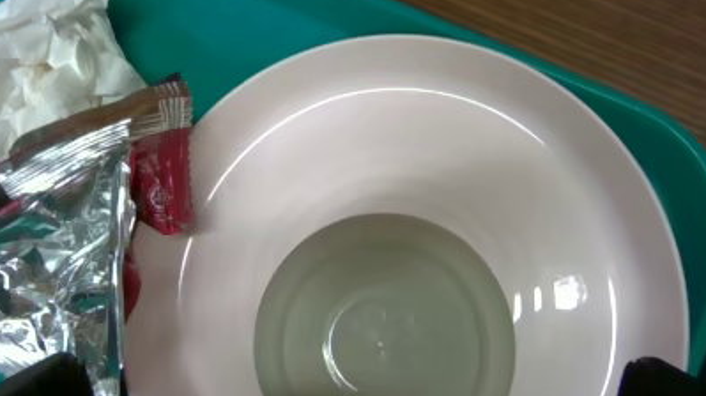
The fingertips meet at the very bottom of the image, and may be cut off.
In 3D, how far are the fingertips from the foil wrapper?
14.1cm
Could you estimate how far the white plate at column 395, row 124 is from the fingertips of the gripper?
13.3cm
